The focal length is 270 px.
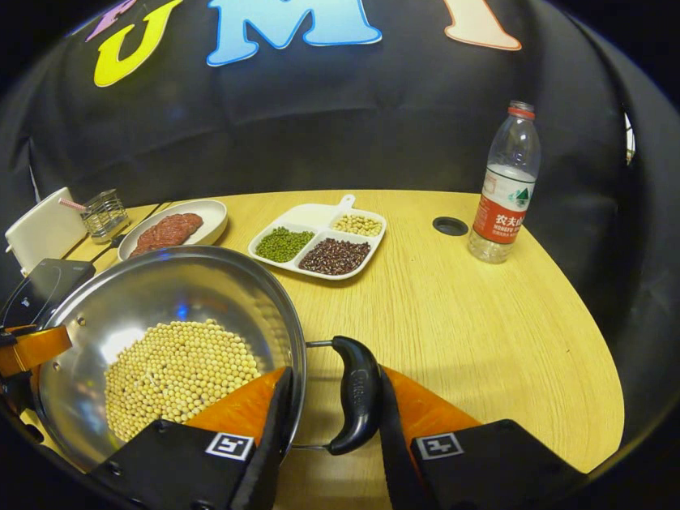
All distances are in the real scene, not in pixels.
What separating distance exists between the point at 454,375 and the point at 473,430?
13.3 centimetres

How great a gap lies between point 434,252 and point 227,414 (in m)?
0.314

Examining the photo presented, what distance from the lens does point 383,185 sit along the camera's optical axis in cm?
52.8

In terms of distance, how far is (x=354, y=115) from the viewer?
0.442m

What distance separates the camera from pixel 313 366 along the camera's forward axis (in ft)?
0.661

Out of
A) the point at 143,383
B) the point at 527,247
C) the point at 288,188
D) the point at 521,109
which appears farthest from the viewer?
the point at 288,188

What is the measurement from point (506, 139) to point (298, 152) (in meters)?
0.399

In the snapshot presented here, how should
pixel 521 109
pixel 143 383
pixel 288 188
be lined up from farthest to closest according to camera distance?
pixel 288 188, pixel 521 109, pixel 143 383

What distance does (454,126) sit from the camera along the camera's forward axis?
42.7 cm

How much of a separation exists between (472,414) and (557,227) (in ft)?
1.950

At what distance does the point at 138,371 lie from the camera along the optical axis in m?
0.167

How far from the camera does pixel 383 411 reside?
9.6cm

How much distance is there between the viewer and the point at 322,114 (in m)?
0.445

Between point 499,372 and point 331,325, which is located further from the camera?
point 331,325

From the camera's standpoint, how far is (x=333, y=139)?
0.476 metres

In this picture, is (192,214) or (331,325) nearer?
(331,325)

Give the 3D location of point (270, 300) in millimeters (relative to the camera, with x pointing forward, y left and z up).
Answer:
(179, 50, -37)

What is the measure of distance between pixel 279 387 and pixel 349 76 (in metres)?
0.542

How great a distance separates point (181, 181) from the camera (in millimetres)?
555

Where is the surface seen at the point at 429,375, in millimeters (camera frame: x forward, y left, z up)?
(183, -74, -110)

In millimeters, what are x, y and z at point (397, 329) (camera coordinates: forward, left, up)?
(229, -54, -78)

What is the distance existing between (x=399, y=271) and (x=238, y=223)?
11.58 inches
